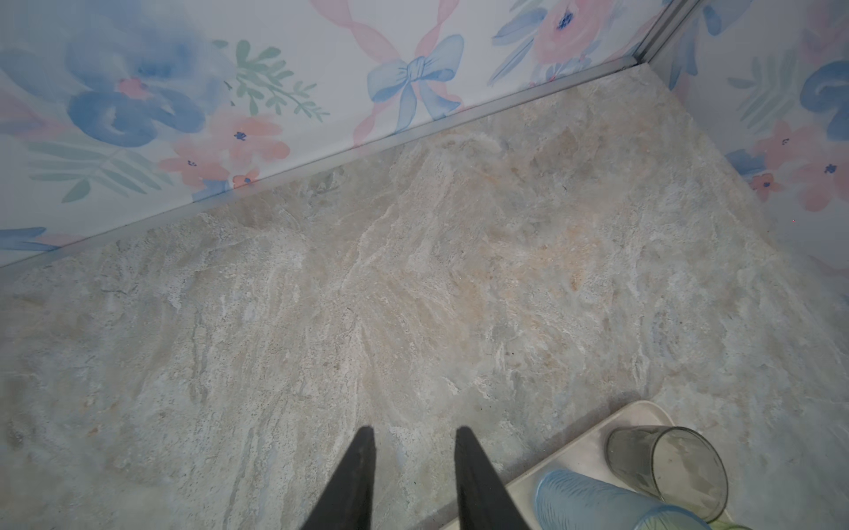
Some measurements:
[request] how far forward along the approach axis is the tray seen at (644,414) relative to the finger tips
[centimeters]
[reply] 18.8 centimeters
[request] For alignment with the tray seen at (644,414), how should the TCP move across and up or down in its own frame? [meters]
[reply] right 0.278 meters, down 0.225 meters
